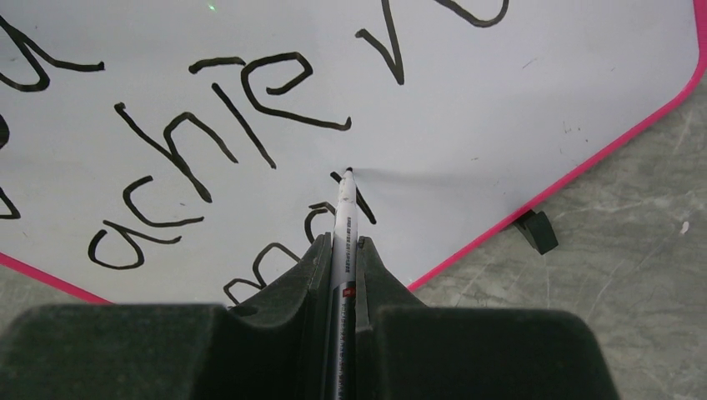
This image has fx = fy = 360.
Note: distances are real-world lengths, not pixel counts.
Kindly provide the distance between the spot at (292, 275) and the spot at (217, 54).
Approx. 10.3 cm

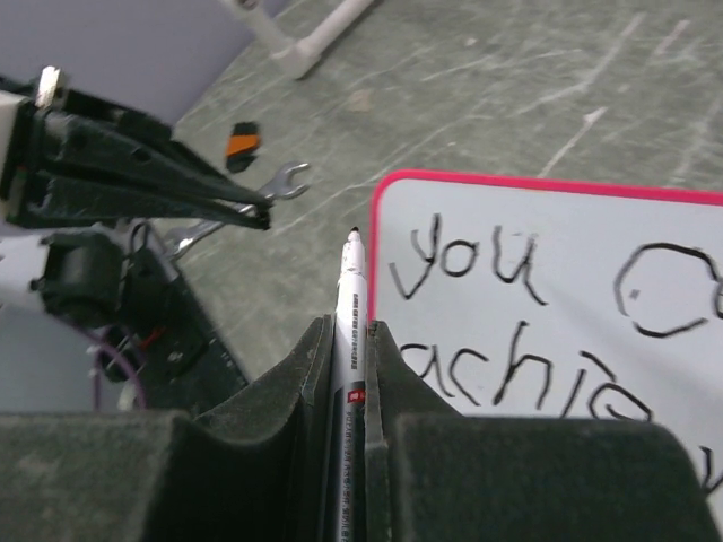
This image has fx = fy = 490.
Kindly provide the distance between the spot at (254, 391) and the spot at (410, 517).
Approx. 6.4 cm

